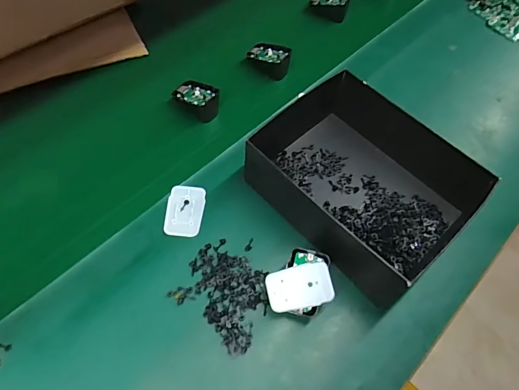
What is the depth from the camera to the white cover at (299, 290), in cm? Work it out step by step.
Edge pixels: (267, 295), (331, 280)
True size across the line of sight ≈ 7.1 cm
Size in pixels = √((331 - 267)² + (295 - 280)²) = 66 px
Focal length ≈ 390 px
Distance = focal length × true size / size in pixels = 390 × 7.1 / 66 = 42.0 cm
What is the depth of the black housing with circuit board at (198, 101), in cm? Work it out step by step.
Edge pixels: (179, 85), (217, 115)
True size across the line of sight ≈ 7.1 cm
Size in pixels = √((217 - 179)² + (115 - 85)²) = 48 px
Distance = focal length × true size / size in pixels = 390 × 7.1 / 48 = 57.7 cm
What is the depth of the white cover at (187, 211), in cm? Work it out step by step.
Edge pixels: (189, 186), (180, 237)
True size across the line of sight ≈ 6.4 cm
Size in pixels = √((189 - 180)² + (237 - 186)²) = 52 px
Distance = focal length × true size / size in pixels = 390 × 6.4 / 52 = 48.0 cm
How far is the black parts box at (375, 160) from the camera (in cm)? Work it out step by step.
Edge pixels: (286, 107), (441, 253)
True size across the line of sight ≈ 26.5 cm
Size in pixels = √((441 - 286)² + (253 - 107)²) = 213 px
Distance = focal length × true size / size in pixels = 390 × 26.5 / 213 = 48.5 cm
